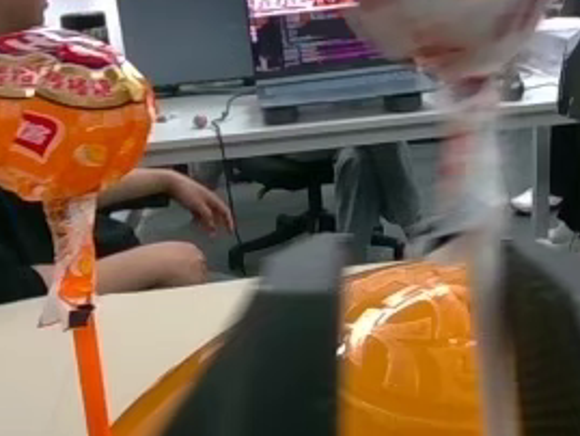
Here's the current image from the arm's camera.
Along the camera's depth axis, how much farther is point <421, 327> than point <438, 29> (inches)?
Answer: That's about 1.5 in.
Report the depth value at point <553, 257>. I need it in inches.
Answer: About 3.7 in from the camera.
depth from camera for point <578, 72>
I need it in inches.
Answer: Maybe 12.4 in.
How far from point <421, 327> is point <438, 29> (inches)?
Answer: They're about 2.3 in apart.
